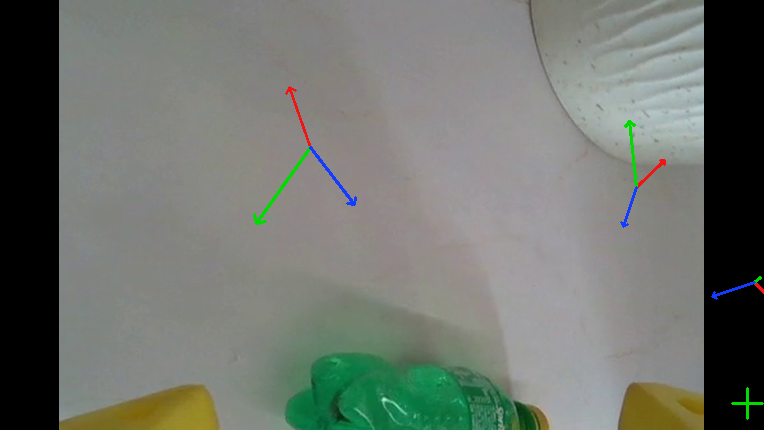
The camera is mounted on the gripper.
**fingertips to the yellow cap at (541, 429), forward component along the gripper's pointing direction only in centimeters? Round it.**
15cm.

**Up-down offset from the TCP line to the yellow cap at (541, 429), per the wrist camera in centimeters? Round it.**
Down: 17cm.

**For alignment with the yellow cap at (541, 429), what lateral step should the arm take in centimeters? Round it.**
Right: 8cm.

